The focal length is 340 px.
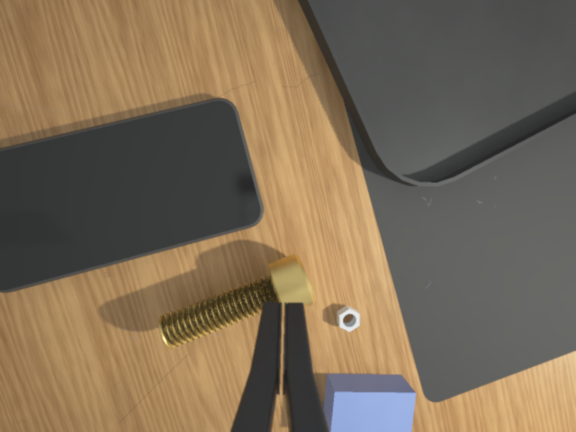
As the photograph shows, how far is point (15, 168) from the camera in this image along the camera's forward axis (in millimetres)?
179

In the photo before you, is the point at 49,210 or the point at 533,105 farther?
the point at 533,105

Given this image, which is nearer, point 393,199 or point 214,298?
point 214,298

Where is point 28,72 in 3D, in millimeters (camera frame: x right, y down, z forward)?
(-142, -78, 183)

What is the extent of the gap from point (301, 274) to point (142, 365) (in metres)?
0.116

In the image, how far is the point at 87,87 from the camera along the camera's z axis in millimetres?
187

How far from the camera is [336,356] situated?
0.218 metres

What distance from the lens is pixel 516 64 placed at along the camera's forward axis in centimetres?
21.0

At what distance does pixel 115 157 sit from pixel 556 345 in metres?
0.313

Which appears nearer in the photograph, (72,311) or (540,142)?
(72,311)

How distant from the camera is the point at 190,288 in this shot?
0.668ft

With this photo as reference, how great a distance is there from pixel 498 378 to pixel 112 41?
32.4cm

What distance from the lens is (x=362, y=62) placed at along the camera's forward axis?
0.654 ft

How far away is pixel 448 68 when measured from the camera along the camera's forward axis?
0.674 ft

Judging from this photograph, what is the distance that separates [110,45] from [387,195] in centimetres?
18.3

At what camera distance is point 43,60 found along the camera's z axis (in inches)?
7.23

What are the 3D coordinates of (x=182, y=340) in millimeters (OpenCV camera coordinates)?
(-58, 69, 185)
